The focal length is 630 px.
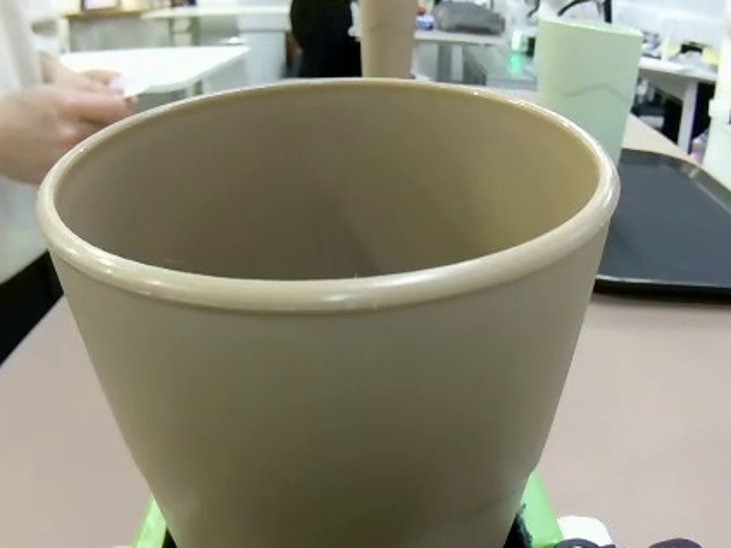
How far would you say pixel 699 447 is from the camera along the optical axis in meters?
0.267

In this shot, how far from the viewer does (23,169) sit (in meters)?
0.436

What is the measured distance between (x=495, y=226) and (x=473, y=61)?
8.512 ft

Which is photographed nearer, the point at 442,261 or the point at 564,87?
the point at 442,261

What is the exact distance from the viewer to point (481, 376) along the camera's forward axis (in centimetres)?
6.5

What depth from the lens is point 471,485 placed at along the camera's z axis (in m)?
0.076

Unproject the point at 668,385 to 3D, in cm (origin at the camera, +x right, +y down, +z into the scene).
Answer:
(16.5, 6.0, 31.1)

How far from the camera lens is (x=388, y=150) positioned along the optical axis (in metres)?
0.120

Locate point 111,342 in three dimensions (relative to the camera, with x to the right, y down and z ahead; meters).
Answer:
(-0.028, 0.008, 0.065)

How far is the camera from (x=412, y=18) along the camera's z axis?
2.717ft

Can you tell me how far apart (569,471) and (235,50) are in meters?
1.455

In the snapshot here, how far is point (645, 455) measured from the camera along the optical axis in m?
0.264

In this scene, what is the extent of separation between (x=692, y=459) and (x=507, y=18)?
259.5cm

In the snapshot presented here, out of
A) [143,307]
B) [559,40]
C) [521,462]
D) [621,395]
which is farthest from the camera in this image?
[559,40]

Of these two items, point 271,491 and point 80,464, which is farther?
point 80,464

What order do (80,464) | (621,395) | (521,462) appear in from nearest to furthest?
(521,462), (80,464), (621,395)

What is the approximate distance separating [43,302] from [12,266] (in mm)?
80

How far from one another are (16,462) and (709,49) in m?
2.612

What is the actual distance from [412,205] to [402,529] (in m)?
0.066

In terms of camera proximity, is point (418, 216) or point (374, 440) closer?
point (374, 440)

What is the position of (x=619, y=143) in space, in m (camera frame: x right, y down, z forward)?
(0.206, -0.103, 0.473)

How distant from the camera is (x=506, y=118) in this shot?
10.4 centimetres

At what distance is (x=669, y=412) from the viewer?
291 millimetres
